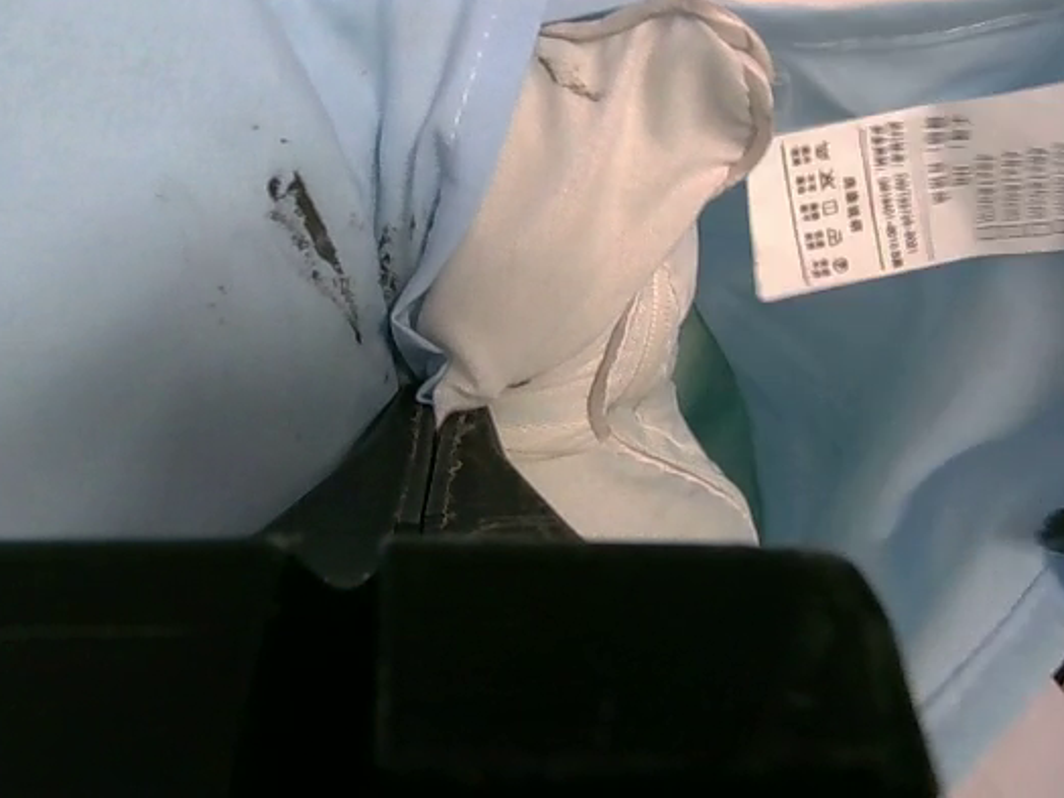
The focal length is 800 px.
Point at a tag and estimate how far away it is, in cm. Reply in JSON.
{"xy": [906, 189], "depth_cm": 15.0}
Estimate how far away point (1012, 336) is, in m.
0.153
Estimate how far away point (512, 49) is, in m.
0.125
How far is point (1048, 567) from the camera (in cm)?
15.3
